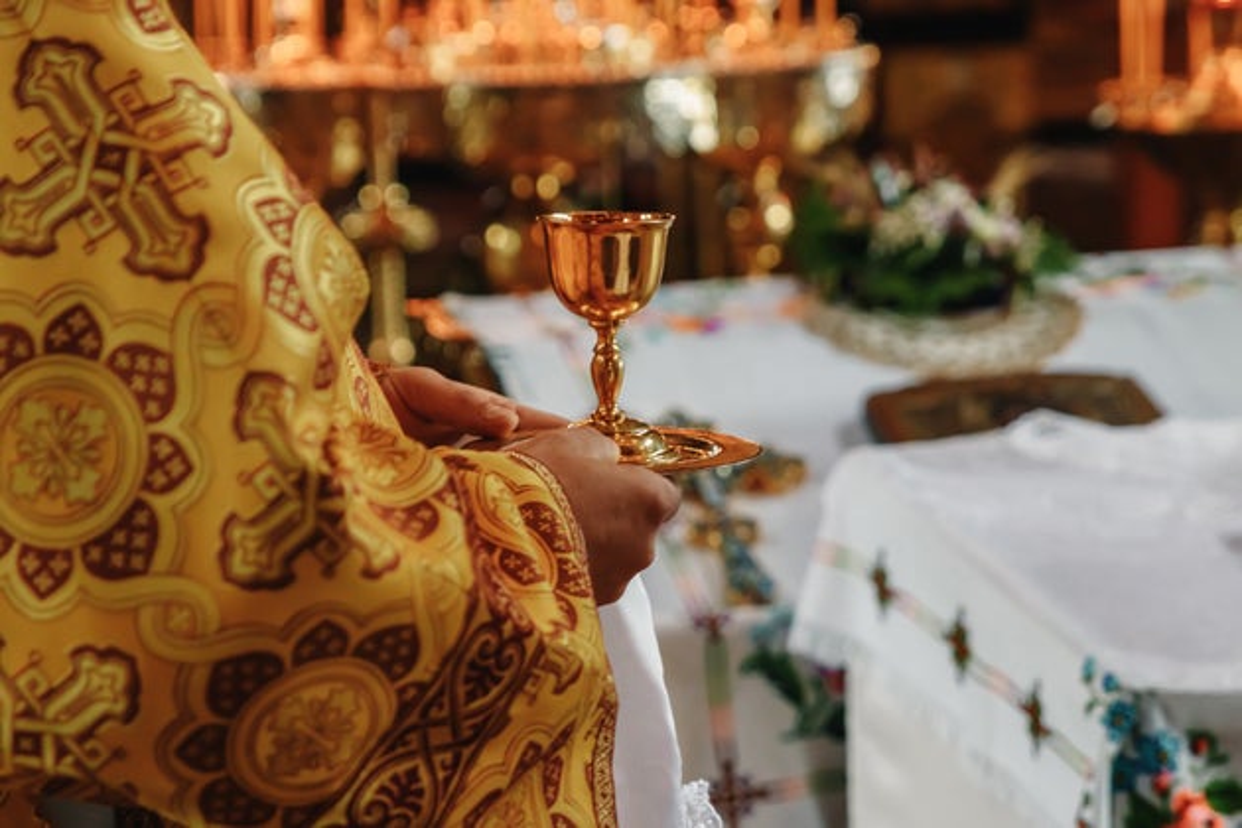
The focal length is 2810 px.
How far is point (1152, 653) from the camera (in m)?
2.07
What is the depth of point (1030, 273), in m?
3.48
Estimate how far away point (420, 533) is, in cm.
142.8
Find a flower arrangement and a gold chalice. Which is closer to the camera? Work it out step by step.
Flower arrangement: at (919, 241), depth ≈ 340.9 cm
Gold chalice: at (610, 296), depth ≈ 173.1 cm
Depths: 173.1 < 340.9
Closer to the camera: gold chalice
